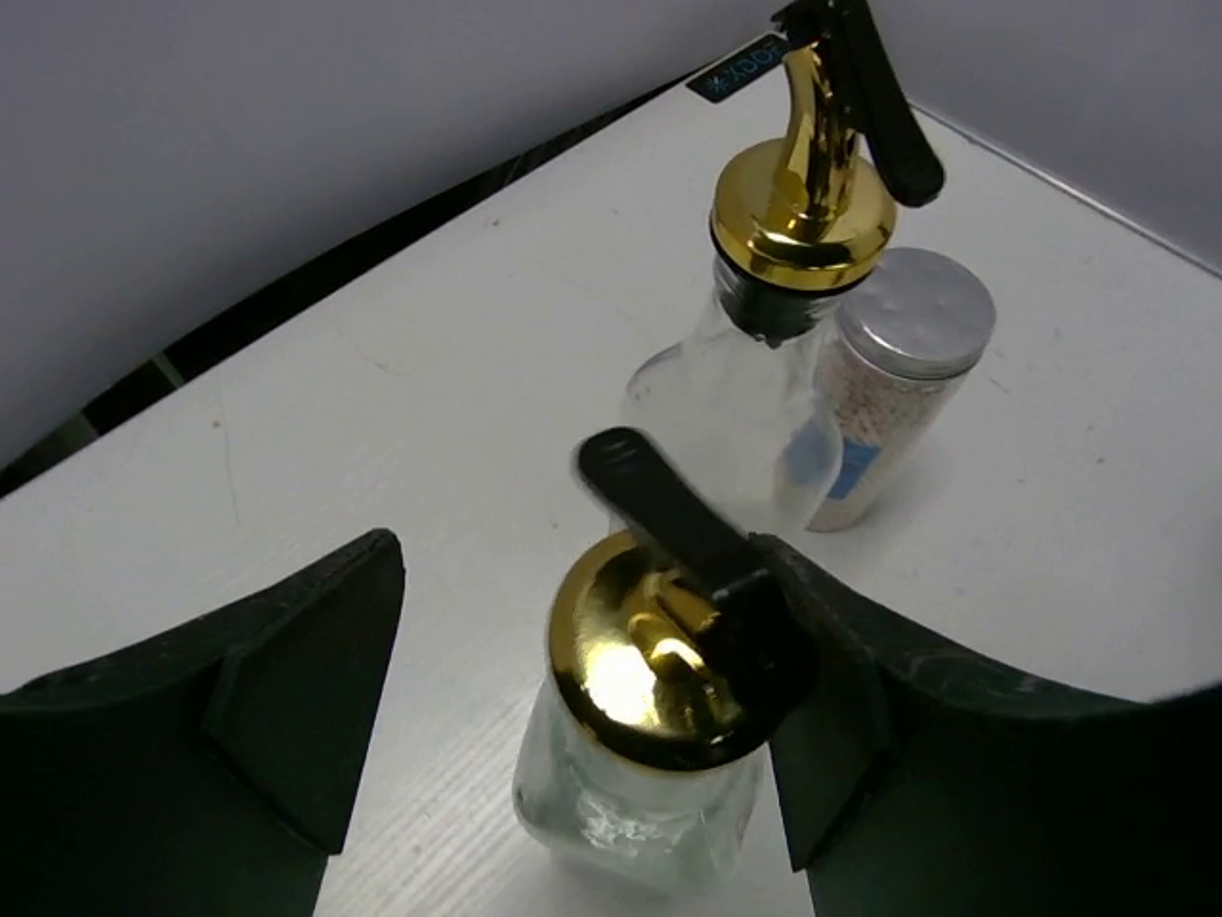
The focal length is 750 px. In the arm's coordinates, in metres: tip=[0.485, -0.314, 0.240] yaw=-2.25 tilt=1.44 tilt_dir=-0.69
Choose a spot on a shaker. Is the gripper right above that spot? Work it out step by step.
Shaker: pixel (905, 339)
Going straight down, the gripper lands at: (569, 763)
Offset right in the picture: about 0.120 m
Offset up in the picture: about 0.120 m
Picture right, in the arm's axes = (cos(yaw), sin(yaw)) = (cos(-2.25), sin(-2.25)) = (-0.628, -0.778)
Picture up, in the arm's axes = (-sin(yaw), cos(yaw)) = (0.778, -0.628)
Move = offset right * picture right + offset up * picture up = 0.120 * (-0.628, -0.778) + 0.120 * (0.778, -0.628) = (0.018, -0.169) m
New position = tip + move = (0.485, -0.314) + (0.018, -0.169) = (0.503, -0.483) m
Length of the move = sqrt(0.018^2 + (-0.169)^2) = 0.170 m
Lined up (within 0.02 m)? 0.170 >= 0.02, so no
